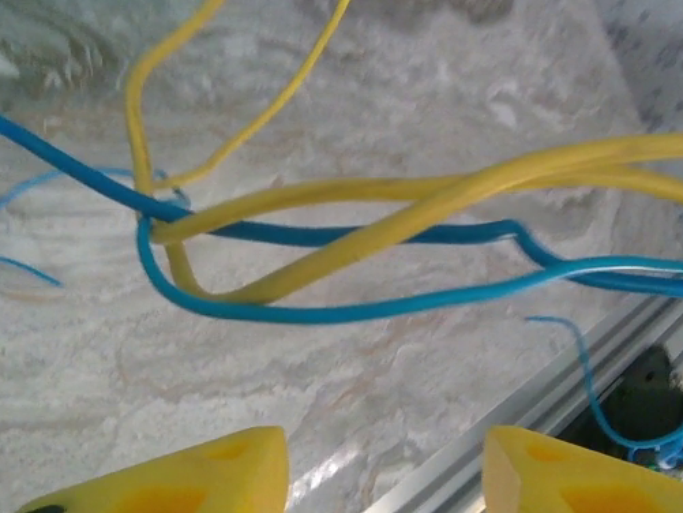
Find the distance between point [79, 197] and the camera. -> approx. 26.9cm
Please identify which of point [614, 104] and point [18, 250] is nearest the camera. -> point [18, 250]
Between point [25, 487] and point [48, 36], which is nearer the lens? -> point [25, 487]
